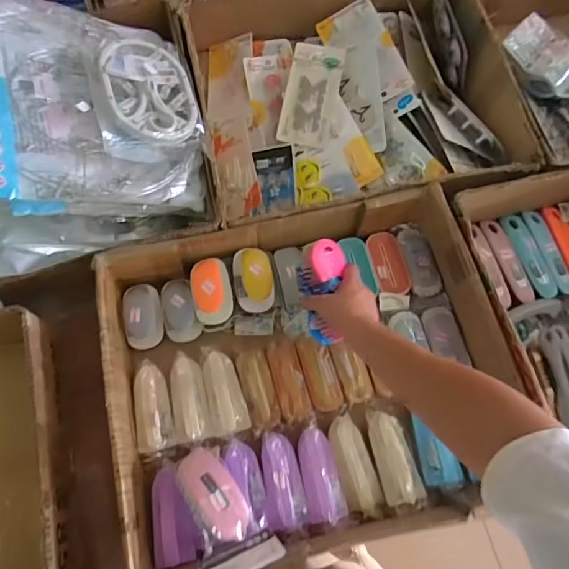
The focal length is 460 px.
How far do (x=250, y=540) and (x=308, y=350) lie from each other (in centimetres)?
30.0

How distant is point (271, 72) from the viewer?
3.007 feet

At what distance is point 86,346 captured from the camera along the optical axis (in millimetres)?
797

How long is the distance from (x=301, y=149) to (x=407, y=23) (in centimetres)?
39.2

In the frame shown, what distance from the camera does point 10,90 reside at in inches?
26.42

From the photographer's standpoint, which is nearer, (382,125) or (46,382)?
(46,382)

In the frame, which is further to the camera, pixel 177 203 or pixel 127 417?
pixel 177 203

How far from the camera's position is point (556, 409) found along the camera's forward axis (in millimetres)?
736

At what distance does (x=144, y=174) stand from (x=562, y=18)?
1.01 metres

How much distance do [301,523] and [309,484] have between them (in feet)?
0.18

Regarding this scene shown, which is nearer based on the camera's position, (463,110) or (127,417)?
(127,417)

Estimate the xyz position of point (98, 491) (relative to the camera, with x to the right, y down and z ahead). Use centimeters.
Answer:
(-30.7, 34.1, 72.9)

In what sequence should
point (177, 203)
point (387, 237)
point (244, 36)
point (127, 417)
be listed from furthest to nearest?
point (244, 36) > point (387, 237) > point (177, 203) > point (127, 417)

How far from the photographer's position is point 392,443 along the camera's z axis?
69.5 cm

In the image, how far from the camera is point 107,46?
0.75 meters

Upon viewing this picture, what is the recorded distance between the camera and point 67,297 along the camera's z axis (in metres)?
0.78

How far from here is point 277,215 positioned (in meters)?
0.76

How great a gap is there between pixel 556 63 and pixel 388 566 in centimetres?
126.6

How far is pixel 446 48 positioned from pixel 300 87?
31.1cm

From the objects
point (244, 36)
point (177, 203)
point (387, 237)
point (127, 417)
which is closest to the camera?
point (127, 417)

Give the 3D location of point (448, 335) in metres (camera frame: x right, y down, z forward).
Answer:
(0.278, 0.088, 0.779)

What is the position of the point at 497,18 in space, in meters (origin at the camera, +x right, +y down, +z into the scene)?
(0.461, -0.576, 1.032)

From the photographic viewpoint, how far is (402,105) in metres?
0.91
